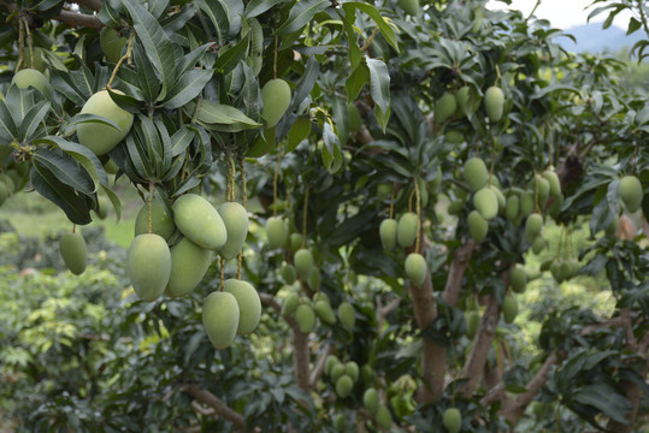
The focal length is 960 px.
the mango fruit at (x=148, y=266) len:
0.11 m
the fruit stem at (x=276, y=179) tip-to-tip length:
0.18 m
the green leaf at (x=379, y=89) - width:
0.04 m
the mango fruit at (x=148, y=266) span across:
0.07 m
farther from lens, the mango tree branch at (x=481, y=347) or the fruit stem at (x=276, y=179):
the mango tree branch
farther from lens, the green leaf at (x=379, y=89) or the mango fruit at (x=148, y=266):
the green leaf
